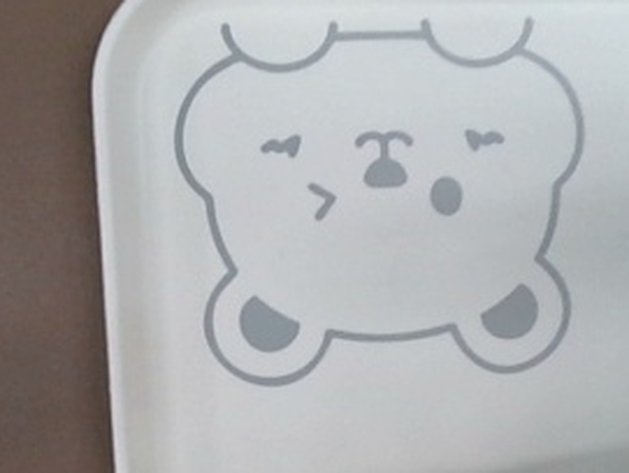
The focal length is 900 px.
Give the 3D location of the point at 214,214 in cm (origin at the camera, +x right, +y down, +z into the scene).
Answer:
(-2.5, -0.5, 22.8)

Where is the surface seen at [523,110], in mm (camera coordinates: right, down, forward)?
(53, -32, 234)

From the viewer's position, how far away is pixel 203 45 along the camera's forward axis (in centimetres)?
22.9

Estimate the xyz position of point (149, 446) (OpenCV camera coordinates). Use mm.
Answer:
(-41, 53, 223)

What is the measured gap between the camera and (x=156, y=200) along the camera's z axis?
227mm

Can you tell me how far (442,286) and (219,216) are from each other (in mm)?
59

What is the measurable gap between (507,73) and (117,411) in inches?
5.09

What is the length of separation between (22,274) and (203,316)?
47 mm

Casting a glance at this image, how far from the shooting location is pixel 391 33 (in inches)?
9.16

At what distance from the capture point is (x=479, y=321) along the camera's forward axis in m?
0.231

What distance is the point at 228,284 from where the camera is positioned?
8.94 inches

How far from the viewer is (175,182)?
0.227 meters

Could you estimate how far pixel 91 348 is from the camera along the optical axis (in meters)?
0.228

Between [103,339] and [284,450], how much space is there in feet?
0.177

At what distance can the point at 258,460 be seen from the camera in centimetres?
22.5

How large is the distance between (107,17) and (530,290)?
0.127 metres

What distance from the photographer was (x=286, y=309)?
228 mm

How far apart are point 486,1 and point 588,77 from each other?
3.3 cm
